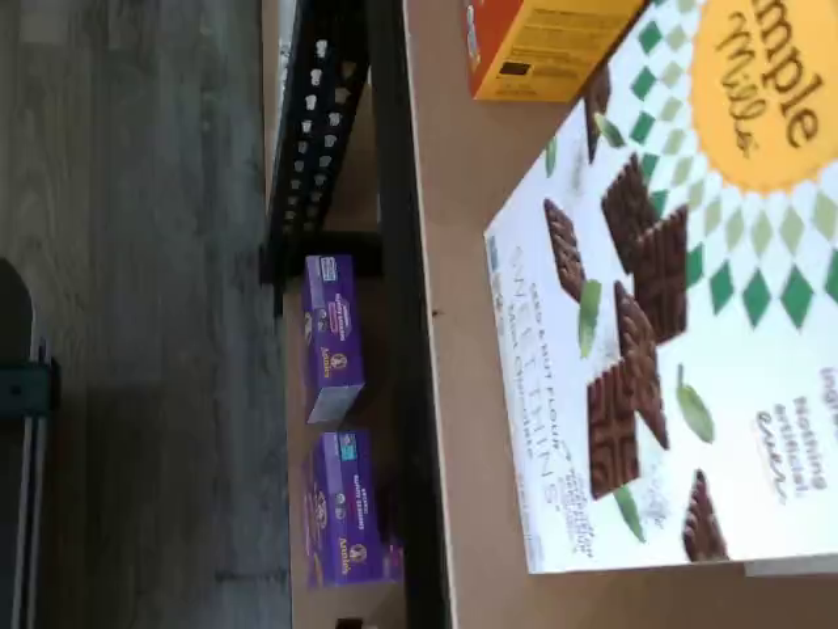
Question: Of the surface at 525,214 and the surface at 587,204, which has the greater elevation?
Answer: It's the surface at 587,204.

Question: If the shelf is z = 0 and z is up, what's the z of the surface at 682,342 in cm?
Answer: Its height is 13.2cm.

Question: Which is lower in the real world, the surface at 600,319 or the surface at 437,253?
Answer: It's the surface at 437,253.

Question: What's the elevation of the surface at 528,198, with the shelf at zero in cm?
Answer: It's 5.4cm up.

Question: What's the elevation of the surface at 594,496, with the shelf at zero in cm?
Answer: It's 6.9cm up.

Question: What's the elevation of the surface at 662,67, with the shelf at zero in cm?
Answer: It's 14.5cm up.

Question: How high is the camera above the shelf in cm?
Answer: The camera is at 29.7cm.

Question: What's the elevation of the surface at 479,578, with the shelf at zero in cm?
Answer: Its height is 0.0cm.

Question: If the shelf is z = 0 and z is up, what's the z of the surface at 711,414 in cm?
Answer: Its height is 13.7cm.

